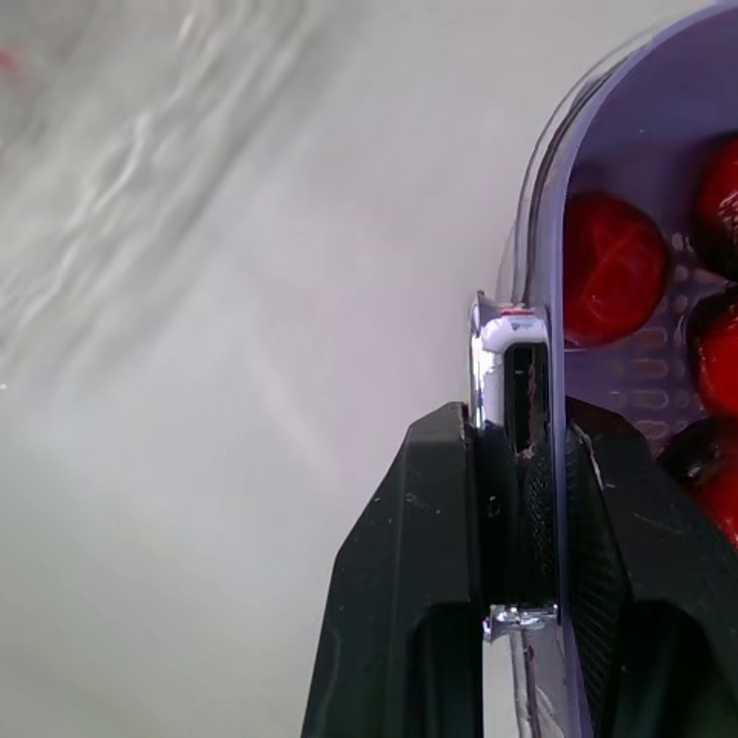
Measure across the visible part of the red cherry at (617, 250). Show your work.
Actual size ≈ 2.8 cm
Opposite edges: (617, 200), (617, 339)
Size in pixels = 339 - 200 = 139 px
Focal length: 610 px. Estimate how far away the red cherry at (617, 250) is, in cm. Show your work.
Depth = focal length × actual size / size in pixels = 610 × 2.8 / 139 = 12.3 cm
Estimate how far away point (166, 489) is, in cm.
16.5
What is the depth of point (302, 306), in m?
0.167
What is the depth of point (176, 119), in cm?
16.6
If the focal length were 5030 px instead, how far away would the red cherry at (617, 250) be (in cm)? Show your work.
Depth = focal length × actual size / size in pixels = 5030 × 2.8 / 139 = 101.3 cm
